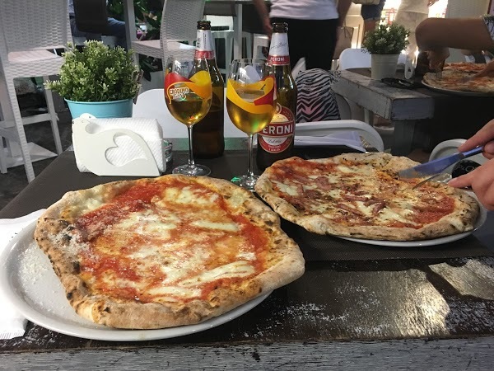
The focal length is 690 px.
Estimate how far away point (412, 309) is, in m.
0.81
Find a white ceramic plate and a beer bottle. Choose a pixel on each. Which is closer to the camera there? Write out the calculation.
White ceramic plate: pixel (426, 241), depth ≈ 91.4 cm
Beer bottle: pixel (285, 104), depth ≈ 119.0 cm
Comparison: 91.4 < 119.0
Closer: white ceramic plate
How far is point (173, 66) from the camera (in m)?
1.11
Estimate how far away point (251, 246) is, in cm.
90.3
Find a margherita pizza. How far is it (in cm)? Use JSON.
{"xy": [165, 249], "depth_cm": 88.2}
